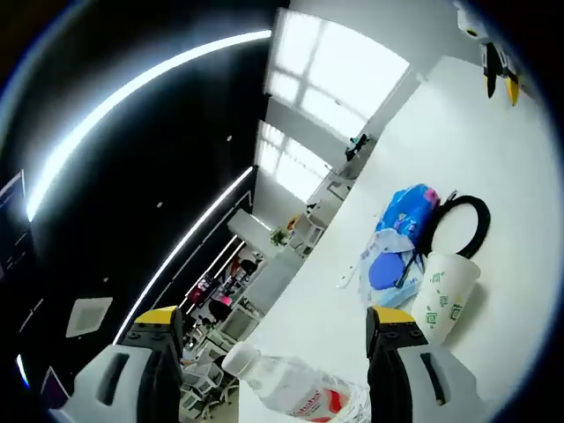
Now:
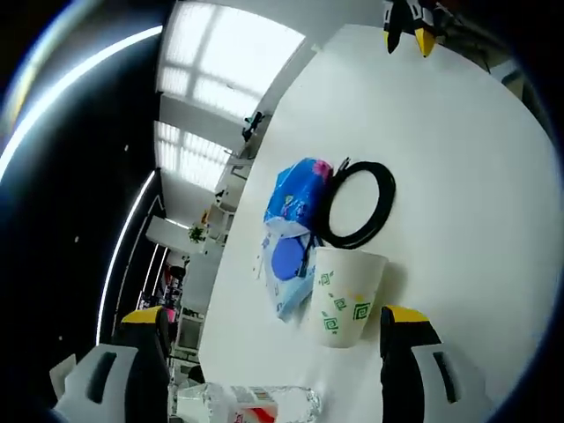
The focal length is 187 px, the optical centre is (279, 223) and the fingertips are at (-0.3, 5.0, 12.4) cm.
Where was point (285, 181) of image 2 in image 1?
[400, 200]
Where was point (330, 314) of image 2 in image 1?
[432, 308]
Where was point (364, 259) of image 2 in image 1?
[469, 267]
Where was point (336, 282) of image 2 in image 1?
[445, 281]
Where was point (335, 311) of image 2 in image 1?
[437, 307]
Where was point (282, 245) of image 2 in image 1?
[382, 258]
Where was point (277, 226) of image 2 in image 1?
[386, 237]
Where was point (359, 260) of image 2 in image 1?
[465, 265]
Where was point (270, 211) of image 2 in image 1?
[385, 223]
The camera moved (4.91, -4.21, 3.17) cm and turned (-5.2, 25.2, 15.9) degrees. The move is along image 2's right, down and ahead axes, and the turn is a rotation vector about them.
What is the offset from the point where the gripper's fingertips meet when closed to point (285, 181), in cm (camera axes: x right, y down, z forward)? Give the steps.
Match in image 1: (400, 200)
Lens distortion: too large to triangulate
Estimated depth ≈ 31.8 cm
Right of the camera = (x - centre x) · depth / focal length = (285 - 279) · 31.8 / 187 = 1.0 cm
Down from the camera = (y - centre y) · depth / focal length = (181 - 223) · 31.8 / 187 = -7.1 cm
Offset = (right, down, depth) - fingertips = (1.0, -7.1, 31.8) - (-0.3, 5.0, 12.4) = (1.3, -12.1, 19.4) cm
Between the fingers? no
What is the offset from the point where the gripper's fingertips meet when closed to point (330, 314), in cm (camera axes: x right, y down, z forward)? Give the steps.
Match in image 1: (432, 308)
Lens distortion: large, but it mostly cancels out here
Without the rotation = (432, 308) rotated by (5.2, -25.2, -15.9) degrees = (335, 248)
Shift in y = 248 - 314 = -66 px
Pixels from centre = 248 - 223 = 25 px
Depth = (focal length · move down - pixels from centre · move ahead) / shift = (187 · (-4.21) - 25 · 3.17) / (-66) = (-787.27 - 79.25) / (-66) = -866.52 / (-66) = 13.1 cm
Right of the camera ≈ 4.0 cm
Down from the camera ≈ 7.1 cm
Offset = (right, down, depth) - fingertips = (4.0, 7.1, 13.1) - (-0.3, 5.0, 12.4) = (4.3, 2.1, 0.7) cm
Between the fingers? no
